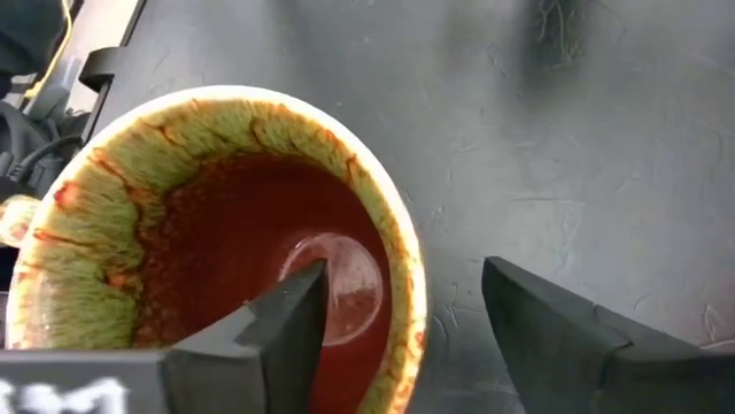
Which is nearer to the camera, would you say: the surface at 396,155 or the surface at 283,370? It looks like the surface at 283,370 is nearer.
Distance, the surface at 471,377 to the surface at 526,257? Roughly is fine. Close to 6 cm.
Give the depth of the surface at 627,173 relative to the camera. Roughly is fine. It's 19 cm away.
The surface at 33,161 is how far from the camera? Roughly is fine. Somewhere near 26 cm.
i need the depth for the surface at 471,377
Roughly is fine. Its depth is about 17 cm.
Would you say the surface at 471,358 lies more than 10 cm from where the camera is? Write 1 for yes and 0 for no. 1
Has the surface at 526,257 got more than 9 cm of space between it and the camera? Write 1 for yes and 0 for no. 1
